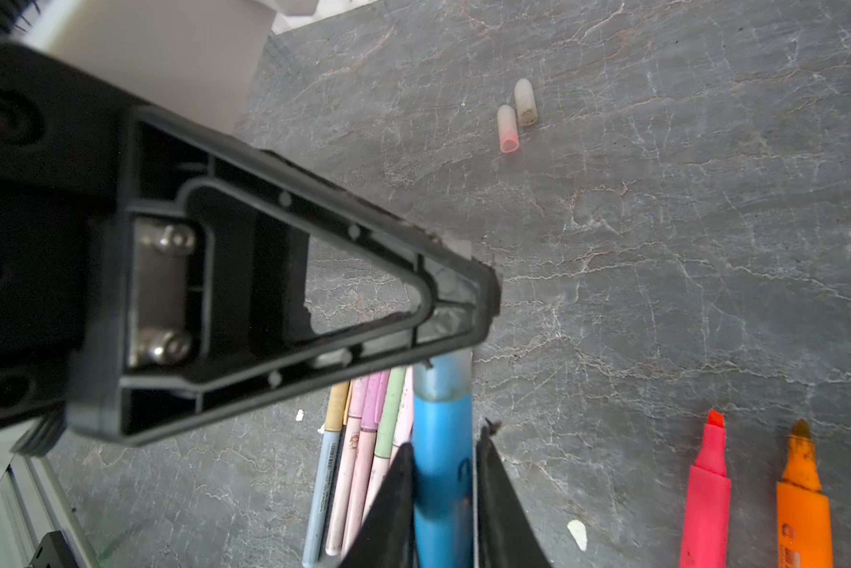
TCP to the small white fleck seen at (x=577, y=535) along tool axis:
34 mm
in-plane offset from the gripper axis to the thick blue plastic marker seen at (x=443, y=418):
right: 1 mm, up: 23 mm
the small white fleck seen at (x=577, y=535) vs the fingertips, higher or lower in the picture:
lower
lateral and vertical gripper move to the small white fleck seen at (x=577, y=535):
right: 71 mm, down: 101 mm
